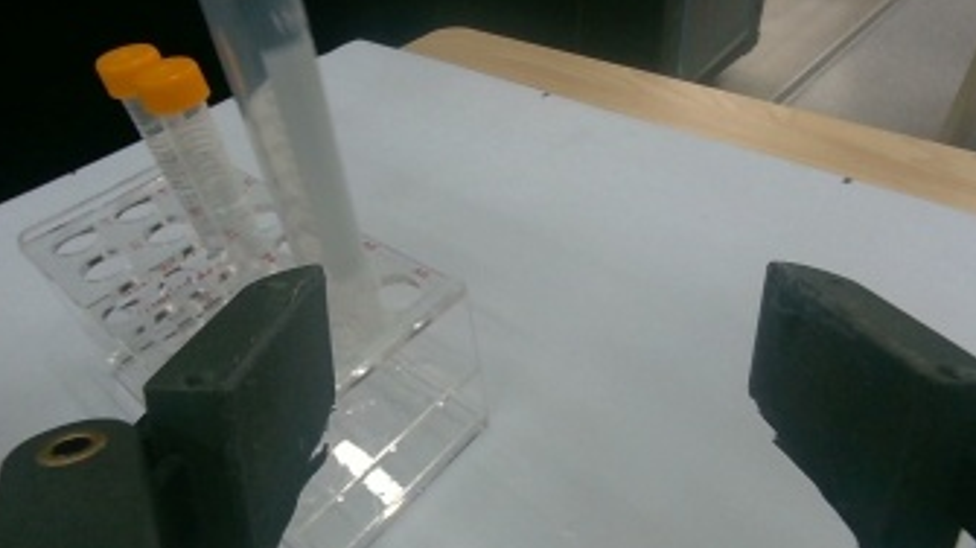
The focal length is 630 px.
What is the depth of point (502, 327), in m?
0.277
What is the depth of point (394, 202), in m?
0.352
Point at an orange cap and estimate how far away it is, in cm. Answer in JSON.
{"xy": [170, 83], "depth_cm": 20.2}
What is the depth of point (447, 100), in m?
0.436
